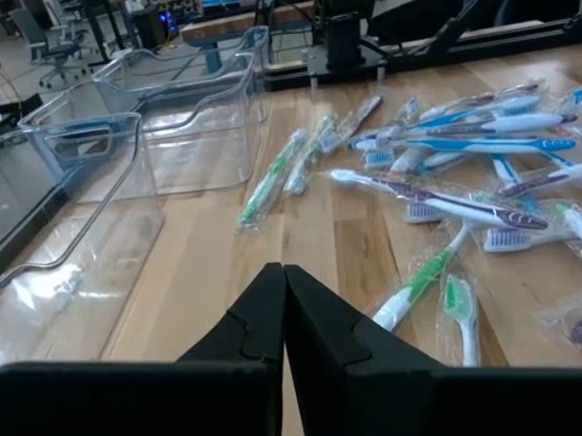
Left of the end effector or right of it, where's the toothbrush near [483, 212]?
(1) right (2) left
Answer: (1)
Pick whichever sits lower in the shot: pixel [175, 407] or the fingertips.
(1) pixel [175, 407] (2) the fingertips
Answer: (1)
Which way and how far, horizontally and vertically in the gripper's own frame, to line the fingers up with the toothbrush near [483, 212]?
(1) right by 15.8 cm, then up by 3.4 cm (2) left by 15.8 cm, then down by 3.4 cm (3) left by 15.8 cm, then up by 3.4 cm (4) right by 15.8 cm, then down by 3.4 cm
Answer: (4)
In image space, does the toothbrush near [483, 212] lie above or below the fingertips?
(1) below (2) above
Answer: (2)
